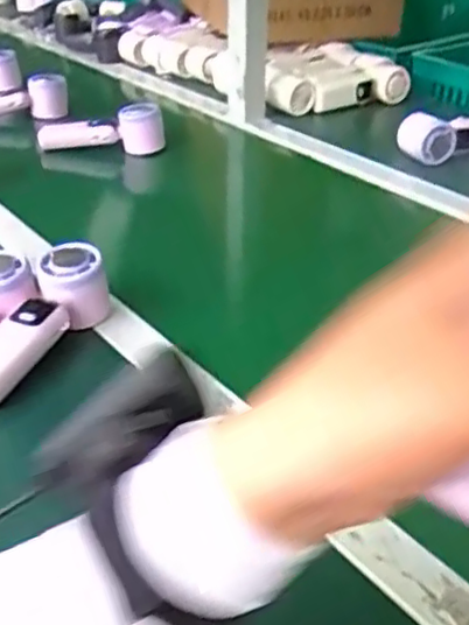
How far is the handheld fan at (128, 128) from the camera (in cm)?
102.4
